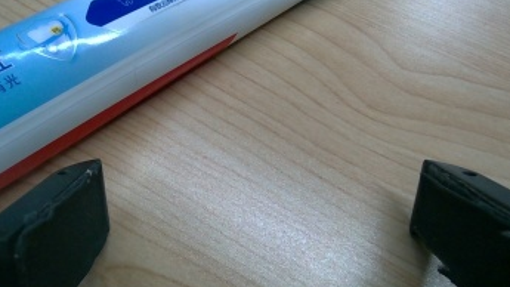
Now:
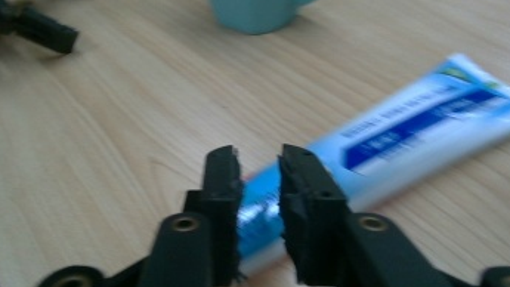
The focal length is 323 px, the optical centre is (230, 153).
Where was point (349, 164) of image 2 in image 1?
[103, 20]
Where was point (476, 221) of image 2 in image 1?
[288, 83]
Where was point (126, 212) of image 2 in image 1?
out of view
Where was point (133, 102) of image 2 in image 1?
out of view
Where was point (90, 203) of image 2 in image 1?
out of view
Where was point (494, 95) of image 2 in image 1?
out of view
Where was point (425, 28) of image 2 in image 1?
out of view
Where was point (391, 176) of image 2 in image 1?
[167, 33]
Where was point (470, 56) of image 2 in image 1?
out of view
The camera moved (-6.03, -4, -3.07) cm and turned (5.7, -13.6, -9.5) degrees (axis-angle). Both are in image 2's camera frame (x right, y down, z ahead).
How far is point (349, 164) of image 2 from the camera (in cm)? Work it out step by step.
In image 1: (103, 20)
Lens distortion: small
With the camera's turn undone = (103, 20) rotated by (-5.7, 13.6, 9.5) degrees = (207, 51)
Parallax in x = 207 - 349 = -142 px
Pixels from centre = 207 - 230 = -23 px
Depth = (focal length × move right - pixels from centre × move ahead) / parallax = (323 × (-6.03) - (-23) × (-3.07)) / (-142) = (-1947.69 - 70.61) / (-142) = -2018.3 / (-142) = 14.2 cm
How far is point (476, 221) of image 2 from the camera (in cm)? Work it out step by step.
In image 1: (288, 83)
Lens distortion: small
With the camera's turn undone = (288, 83) rotated by (-5.7, 13.6, 9.5) degrees = (380, 130)
Parallax in x = 380 - 476 = -96 px
Pixels from centre = 380 - 230 = 150 px
Depth = (focal length × move right - pixels from centre × move ahead) / parallax = (323 × (-6.03) - 150 × (-3.07)) / (-96) = (-1947.69 - (-460.5)) / (-96) = -1487.19 / (-96) = 15.5 cm
